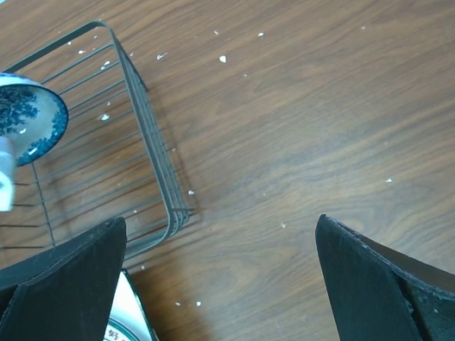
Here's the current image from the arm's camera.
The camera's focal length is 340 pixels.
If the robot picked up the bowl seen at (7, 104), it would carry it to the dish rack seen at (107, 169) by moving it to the right in the frame.
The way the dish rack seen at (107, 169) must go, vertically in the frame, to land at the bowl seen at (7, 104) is up.
